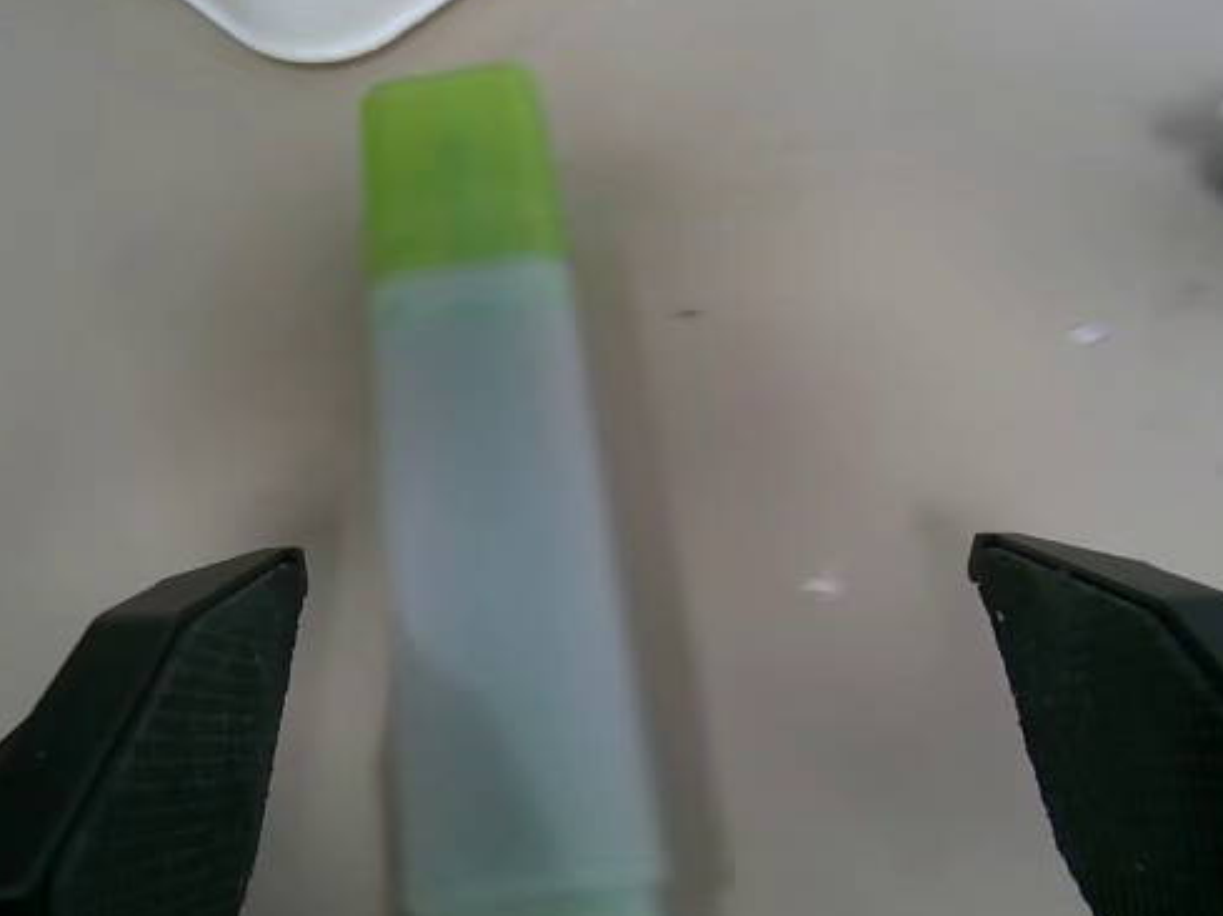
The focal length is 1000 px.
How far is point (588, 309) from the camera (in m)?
0.15
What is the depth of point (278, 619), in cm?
9.3
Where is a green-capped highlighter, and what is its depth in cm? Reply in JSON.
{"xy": [528, 814], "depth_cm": 9.9}
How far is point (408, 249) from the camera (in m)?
0.13
